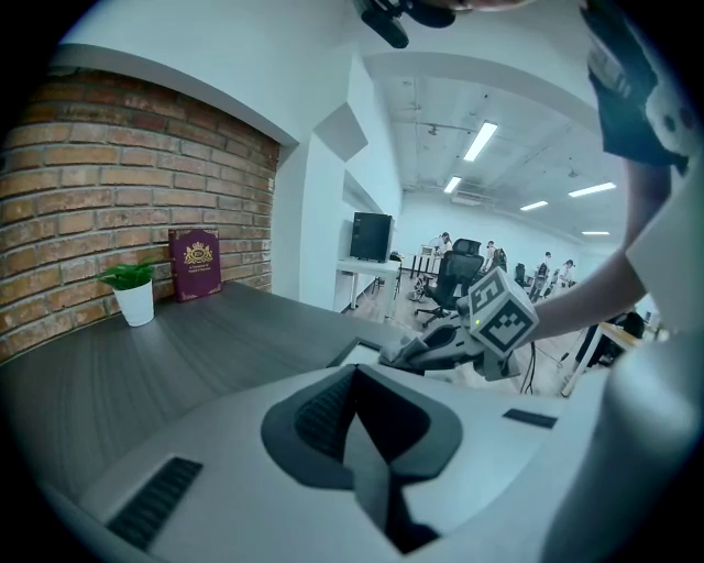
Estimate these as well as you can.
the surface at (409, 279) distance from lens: 448.1 cm
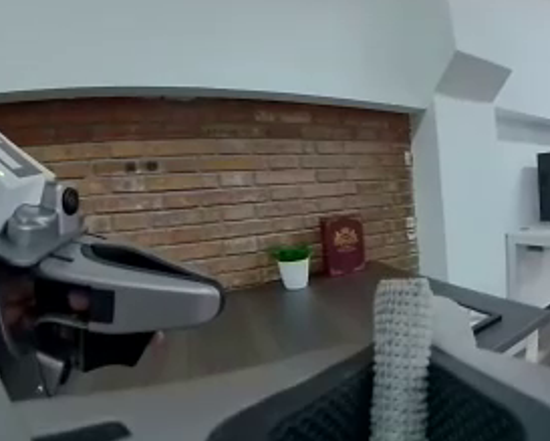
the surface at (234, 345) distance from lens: 70.3 cm
